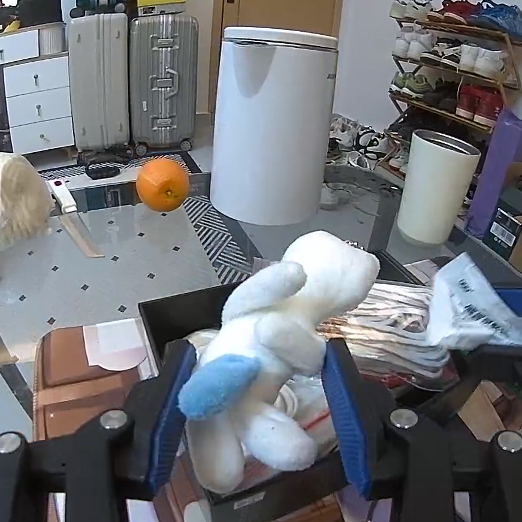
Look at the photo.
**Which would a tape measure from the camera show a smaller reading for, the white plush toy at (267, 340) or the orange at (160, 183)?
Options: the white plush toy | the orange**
the white plush toy

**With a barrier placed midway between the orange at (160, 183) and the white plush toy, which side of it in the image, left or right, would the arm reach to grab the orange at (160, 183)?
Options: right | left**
left

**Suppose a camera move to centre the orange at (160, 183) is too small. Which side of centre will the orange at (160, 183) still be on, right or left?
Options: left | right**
left

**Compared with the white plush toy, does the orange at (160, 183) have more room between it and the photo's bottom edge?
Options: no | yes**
yes

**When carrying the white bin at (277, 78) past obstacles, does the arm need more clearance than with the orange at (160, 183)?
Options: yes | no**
yes

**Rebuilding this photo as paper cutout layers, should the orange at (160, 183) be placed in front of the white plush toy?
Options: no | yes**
no

